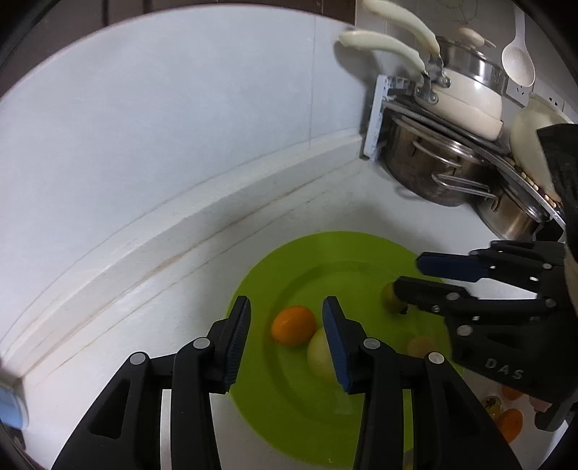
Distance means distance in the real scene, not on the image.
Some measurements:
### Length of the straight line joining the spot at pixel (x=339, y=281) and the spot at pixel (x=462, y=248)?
Around 20.3 centimeters

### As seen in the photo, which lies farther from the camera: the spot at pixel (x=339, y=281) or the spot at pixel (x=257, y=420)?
The spot at pixel (x=339, y=281)

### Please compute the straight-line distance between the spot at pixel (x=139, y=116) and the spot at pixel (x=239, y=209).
Around 15.8 centimeters

